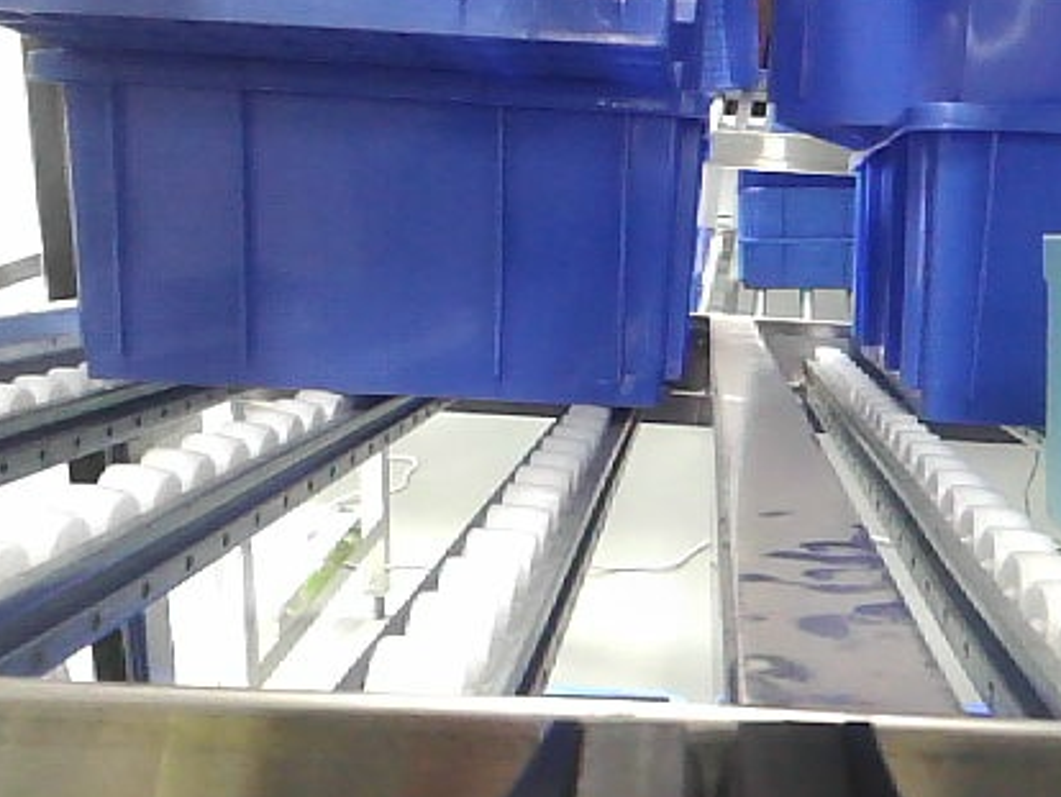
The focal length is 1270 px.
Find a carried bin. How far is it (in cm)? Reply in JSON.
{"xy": [367, 229], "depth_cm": 66.9}
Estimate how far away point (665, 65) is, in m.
0.602
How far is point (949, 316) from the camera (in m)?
0.678
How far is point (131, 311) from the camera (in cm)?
67.5
